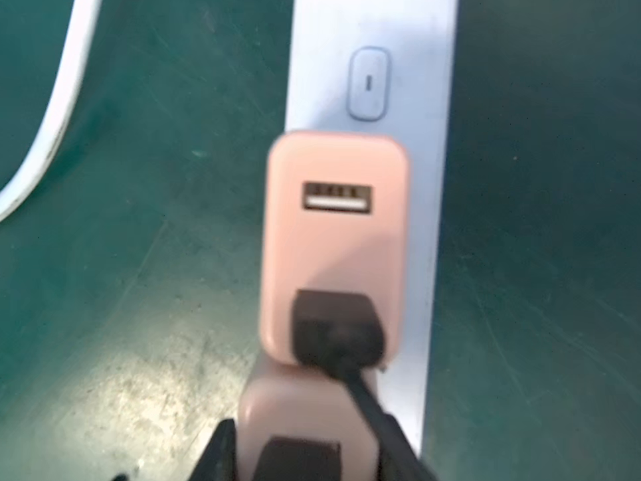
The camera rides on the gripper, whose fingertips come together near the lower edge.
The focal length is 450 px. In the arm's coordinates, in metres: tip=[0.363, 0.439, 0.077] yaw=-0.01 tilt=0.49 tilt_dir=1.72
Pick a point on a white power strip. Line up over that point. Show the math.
White power strip: at (374, 28)
Where the gripper would land: (320, 455)
Error right in the picture ≈ 0.013 m
Error up in the picture ≈ 0.094 m
Picture right, in the arm's axes = (cos(yaw), sin(yaw)) = (cos(-0.01), sin(-0.01)) = (1.000, -0.010)
Picture up, in the arm's axes = (-sin(yaw), cos(yaw)) = (0.010, 1.000)
Move = error right × picture right + error up × picture up = 0.013 × (1.000, -0.010) + 0.094 × (0.010, 1.000) = (0.014, 0.094) m
New position = tip + move = (0.363, 0.439) + (0.014, 0.094) = (0.377, 0.533) m
Distance to move = √(0.014² + 0.094²) = 0.095 m
Lined up before the move (within 0.02 m)? 0.095 ≥ 0.02, so no
